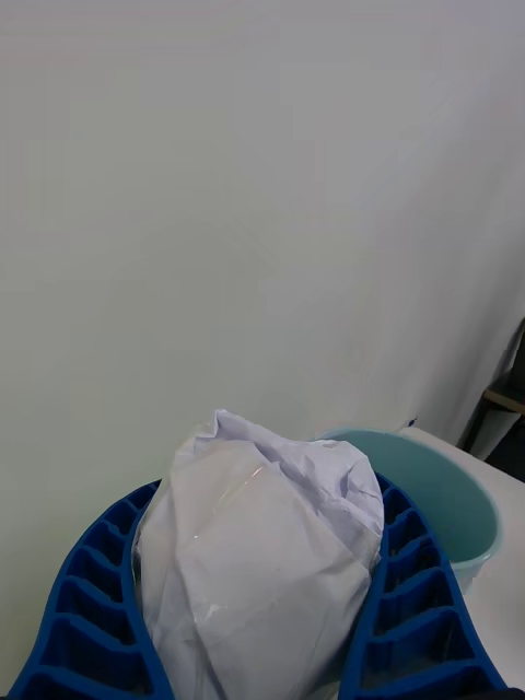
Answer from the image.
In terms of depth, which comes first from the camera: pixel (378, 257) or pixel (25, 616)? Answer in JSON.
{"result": "pixel (25, 616)"}

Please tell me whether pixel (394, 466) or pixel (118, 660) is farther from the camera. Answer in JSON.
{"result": "pixel (394, 466)"}

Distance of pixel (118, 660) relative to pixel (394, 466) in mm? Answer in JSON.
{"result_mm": 406}

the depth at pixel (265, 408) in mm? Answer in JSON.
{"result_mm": 477}

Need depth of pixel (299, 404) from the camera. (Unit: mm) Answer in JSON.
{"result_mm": 528}

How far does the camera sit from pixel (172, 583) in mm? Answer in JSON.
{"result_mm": 85}

